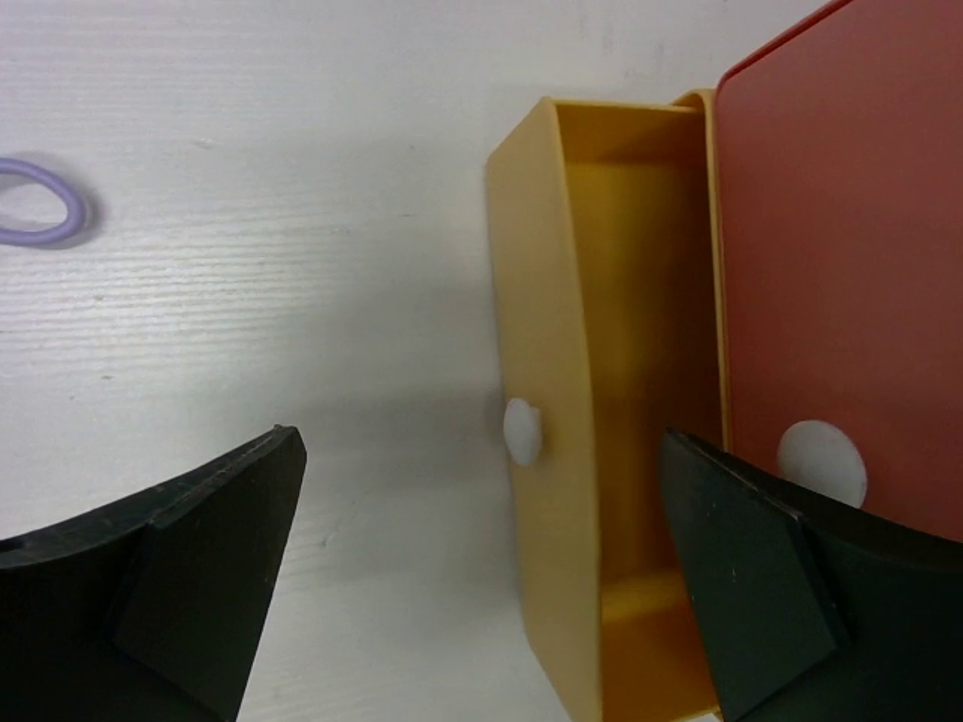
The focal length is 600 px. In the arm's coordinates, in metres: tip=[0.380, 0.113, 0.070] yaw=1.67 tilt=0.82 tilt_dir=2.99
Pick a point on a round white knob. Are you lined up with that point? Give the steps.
Round white knob: pixel (522, 420)
Where the gripper would land if lowered straight down: (431, 404)
Gap right in the picture ≈ 0.022 m
Gap up in the picture ≈ 0.000 m
Picture right, in the arm's axes = (cos(yaw), sin(yaw)) = (cos(1.67), sin(1.67)) = (-0.099, 0.995)
Picture up, in the arm's axes = (-sin(yaw), cos(yaw)) = (-0.995, -0.099)
Move = gap right * picture right + gap up * picture up = 0.022 * (-0.099, 0.995) + 0.000 * (-0.995, -0.099) = (-0.002, 0.022) m
New position = tip + move = (0.380, 0.113) + (-0.002, 0.022) = (0.378, 0.135) m
Distance to move = sqrt((-0.002)^2 + 0.022^2) = 0.022 m
Lined up (within 0.02 m)? 0.022 >= 0.02, so no
